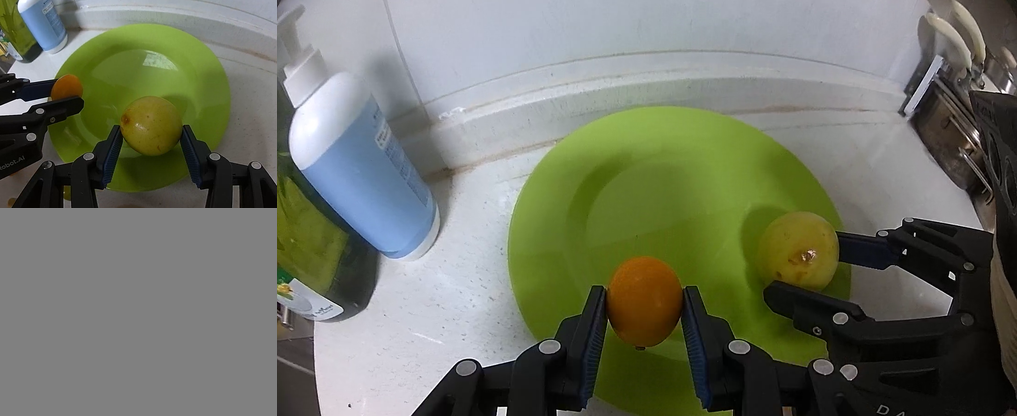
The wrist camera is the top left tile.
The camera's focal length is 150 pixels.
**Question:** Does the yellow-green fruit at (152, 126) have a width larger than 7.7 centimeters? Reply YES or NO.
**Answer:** NO

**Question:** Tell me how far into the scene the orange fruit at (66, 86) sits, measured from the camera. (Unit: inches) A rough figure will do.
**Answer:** 5 inches

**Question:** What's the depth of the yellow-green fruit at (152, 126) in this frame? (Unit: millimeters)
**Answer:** 94 millimeters

